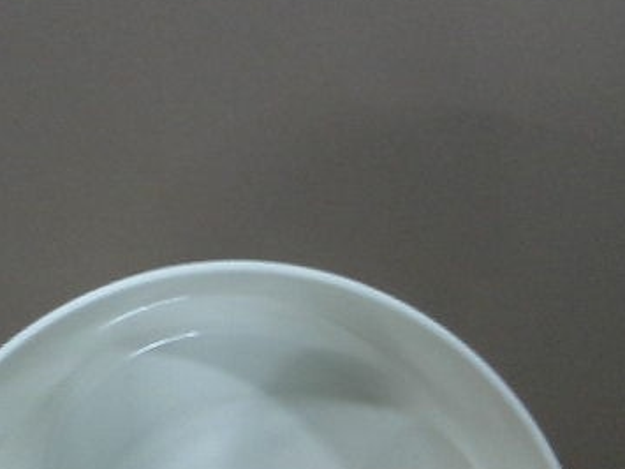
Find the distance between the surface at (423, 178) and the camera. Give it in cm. Roughly 18.1 centimetres.
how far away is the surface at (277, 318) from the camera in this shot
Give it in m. Looks like 0.163 metres.
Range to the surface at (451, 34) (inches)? It's roughly 7.2 inches from the lens.
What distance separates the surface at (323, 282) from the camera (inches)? Depth: 5.4 inches.
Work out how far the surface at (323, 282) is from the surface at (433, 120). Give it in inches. Close to 2.4 inches.
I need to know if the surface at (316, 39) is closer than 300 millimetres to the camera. Yes.
